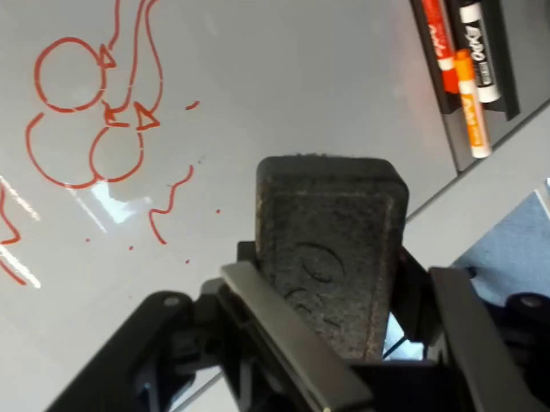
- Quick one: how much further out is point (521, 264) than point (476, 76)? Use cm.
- around 136.1 cm
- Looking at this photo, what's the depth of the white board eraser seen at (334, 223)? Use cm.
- around 13.8 cm
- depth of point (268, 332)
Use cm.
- around 9.3 cm
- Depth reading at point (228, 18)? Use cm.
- around 34.3 cm
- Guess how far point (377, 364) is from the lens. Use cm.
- around 9.4 cm
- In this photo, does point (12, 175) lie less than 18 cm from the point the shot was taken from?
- no
